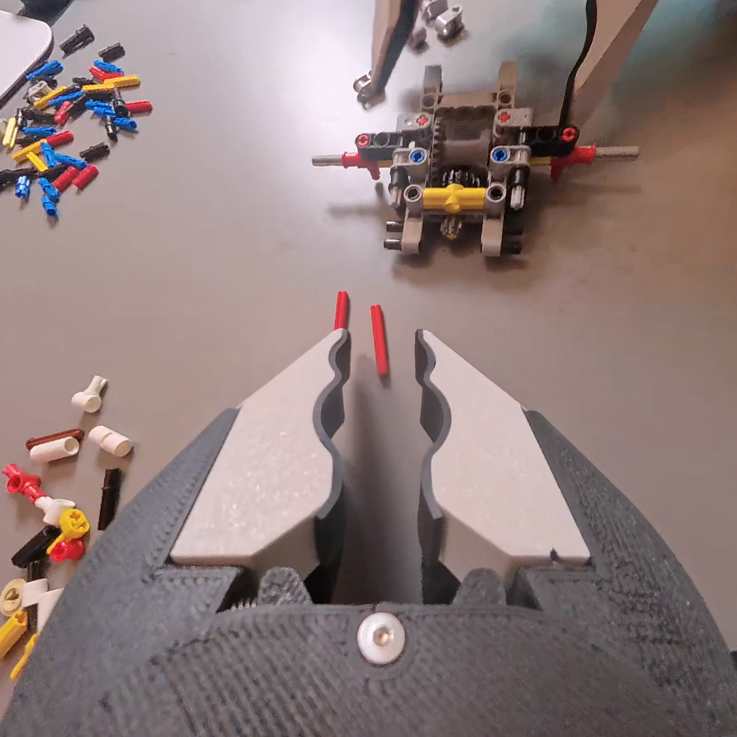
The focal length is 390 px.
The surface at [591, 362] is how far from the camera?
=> Close to 14.2 centimetres.
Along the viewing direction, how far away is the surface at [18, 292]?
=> The surface at [18, 292] sits about 21.8 centimetres away.
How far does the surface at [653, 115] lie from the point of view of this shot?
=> Estimated at 16.9 centimetres.
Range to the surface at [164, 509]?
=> It's roughly 7.2 centimetres from the lens.
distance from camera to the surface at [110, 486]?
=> It's about 16.3 centimetres away.
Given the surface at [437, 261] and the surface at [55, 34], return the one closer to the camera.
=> It looks like the surface at [437, 261] is nearer.
